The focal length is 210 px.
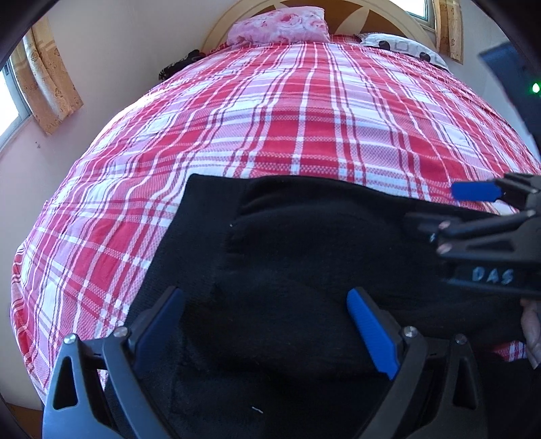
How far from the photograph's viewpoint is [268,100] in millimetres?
254

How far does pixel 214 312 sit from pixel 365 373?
89 millimetres

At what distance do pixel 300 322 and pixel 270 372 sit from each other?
0.03 metres

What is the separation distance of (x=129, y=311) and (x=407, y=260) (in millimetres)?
187

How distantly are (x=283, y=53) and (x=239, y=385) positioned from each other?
0.85 m

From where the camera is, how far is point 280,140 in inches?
7.91

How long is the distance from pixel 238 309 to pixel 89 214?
0.752ft

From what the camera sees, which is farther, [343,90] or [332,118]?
[343,90]

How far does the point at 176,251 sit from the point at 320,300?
9.7 cm

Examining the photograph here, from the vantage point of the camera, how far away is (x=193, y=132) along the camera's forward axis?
0.24m

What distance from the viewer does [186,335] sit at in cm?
9.9

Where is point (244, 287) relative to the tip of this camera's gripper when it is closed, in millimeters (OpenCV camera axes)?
(-11, -3, -19)

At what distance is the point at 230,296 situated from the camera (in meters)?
0.11

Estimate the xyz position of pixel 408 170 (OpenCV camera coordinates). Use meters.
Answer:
(0.140, -0.058, 0.160)

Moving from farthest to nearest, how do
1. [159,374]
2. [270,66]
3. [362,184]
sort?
[270,66], [362,184], [159,374]

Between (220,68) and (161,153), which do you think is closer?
(161,153)

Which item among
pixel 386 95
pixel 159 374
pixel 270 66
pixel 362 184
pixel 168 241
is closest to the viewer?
pixel 159 374

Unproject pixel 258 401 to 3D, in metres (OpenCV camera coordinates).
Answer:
(-0.003, 0.083, 0.075)

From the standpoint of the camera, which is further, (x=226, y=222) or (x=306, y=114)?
(x=306, y=114)

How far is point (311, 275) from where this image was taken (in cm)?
11.4

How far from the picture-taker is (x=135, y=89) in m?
1.12

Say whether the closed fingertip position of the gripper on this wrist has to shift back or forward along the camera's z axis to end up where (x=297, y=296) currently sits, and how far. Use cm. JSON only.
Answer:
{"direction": "back", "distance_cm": 2.5}

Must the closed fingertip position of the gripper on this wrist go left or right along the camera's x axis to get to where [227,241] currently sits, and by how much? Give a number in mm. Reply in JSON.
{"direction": "left", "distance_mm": 24}

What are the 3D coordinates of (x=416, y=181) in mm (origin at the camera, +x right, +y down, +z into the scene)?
(142, -46, 152)

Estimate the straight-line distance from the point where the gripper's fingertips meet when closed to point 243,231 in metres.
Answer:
0.04

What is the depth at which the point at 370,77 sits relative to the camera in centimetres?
32.8

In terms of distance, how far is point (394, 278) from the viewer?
0.345 feet
